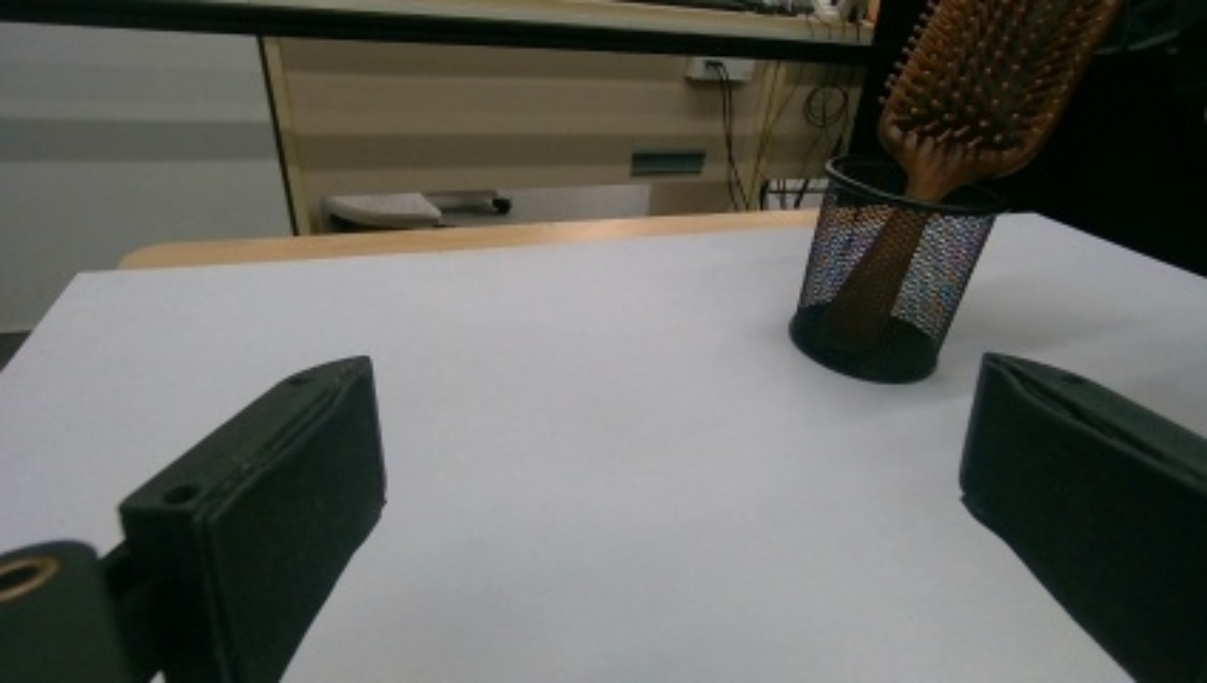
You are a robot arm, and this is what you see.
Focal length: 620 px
1. how big is the brush handle at (x=861, y=305) lengthwise
Give it in meters. Just the number.
0.077
2. open gripper how much for the brush handle at (x=861, y=305)? Give it in meters. Just the number.
0.023
